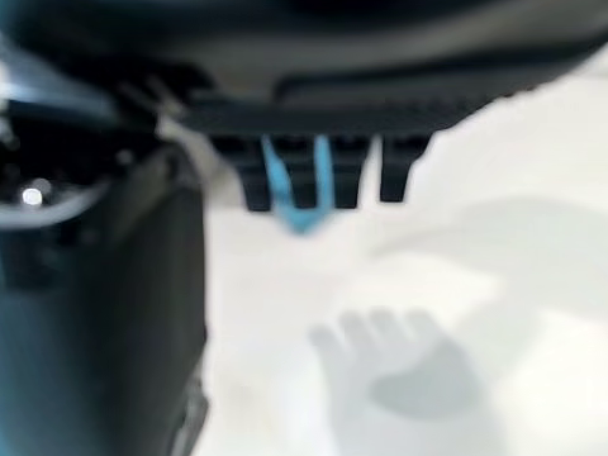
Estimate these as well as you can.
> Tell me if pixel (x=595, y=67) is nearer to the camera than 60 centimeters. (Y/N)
Y
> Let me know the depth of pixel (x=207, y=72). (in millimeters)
58 millimeters
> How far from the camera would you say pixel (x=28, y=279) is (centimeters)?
5.7 centimeters
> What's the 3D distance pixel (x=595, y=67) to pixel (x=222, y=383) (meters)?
0.388 meters
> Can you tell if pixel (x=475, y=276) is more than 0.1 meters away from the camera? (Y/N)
Y
